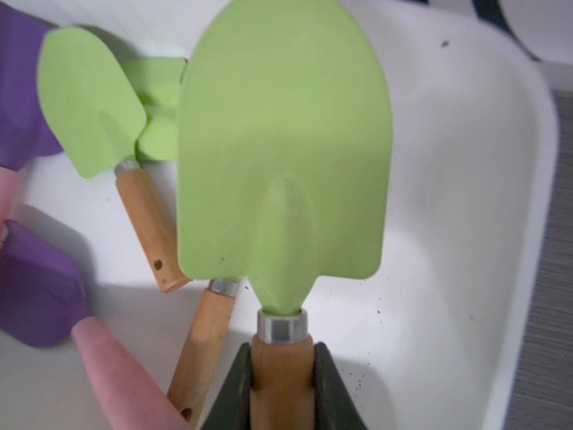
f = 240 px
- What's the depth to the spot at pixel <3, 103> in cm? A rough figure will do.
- 16 centimetres
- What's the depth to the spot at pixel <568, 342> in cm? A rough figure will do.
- 16 centimetres
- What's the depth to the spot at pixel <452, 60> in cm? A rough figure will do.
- 12 centimetres
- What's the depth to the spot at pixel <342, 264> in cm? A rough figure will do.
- 8 centimetres
